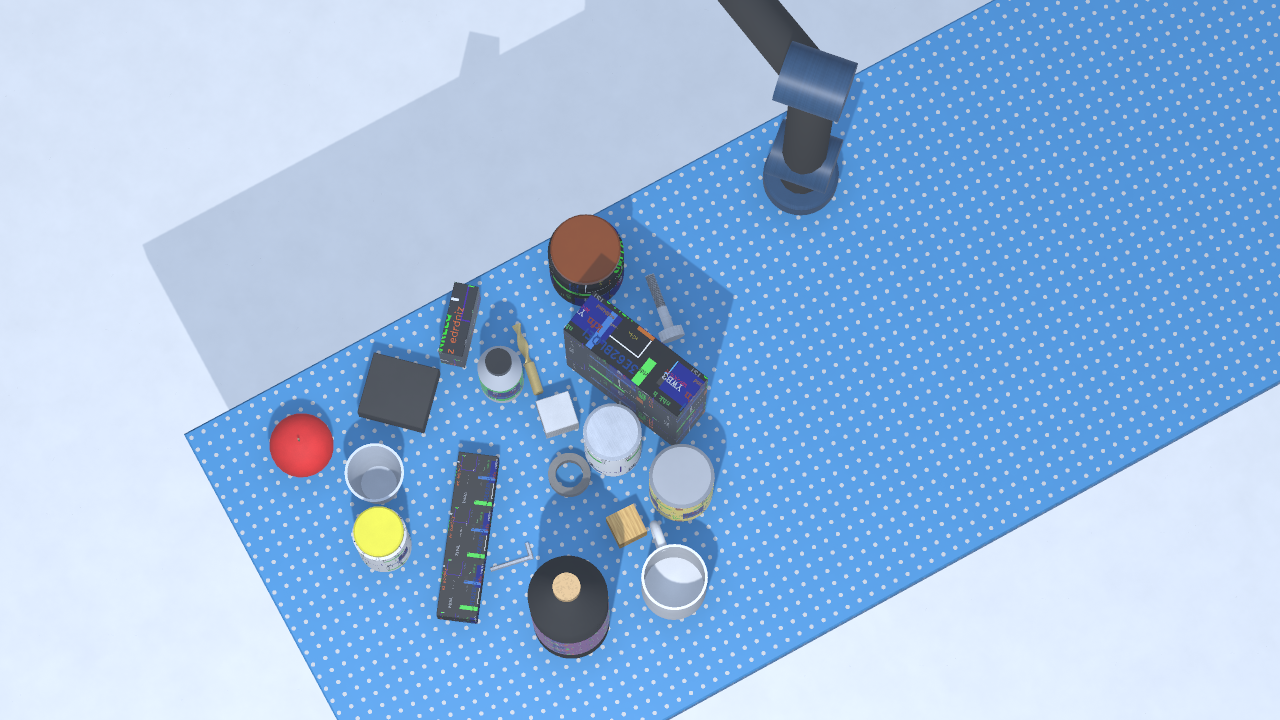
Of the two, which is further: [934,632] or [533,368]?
[934,632]

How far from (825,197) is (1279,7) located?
591 millimetres

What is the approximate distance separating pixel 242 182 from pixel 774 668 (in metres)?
0.974

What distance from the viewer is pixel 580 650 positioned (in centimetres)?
451.7

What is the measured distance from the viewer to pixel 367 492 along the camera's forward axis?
15.158 feet

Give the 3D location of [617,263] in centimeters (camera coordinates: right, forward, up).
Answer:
(-2.6, 454.7, 11.0)

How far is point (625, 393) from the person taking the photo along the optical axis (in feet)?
14.860

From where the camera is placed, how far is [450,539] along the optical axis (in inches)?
180.15

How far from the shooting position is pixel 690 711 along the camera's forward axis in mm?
5289

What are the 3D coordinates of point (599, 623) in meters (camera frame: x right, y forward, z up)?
(-0.044, 4.392, -0.289)

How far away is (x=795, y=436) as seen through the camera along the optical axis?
4636 mm

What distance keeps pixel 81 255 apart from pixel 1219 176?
1.600m

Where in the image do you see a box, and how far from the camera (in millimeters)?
[399, 392], 4611 millimeters

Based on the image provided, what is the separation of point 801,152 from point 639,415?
38.1 cm

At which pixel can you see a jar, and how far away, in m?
(382, 539), 4.485 m

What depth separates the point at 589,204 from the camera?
541.4 centimetres

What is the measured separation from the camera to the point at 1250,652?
5.303 m
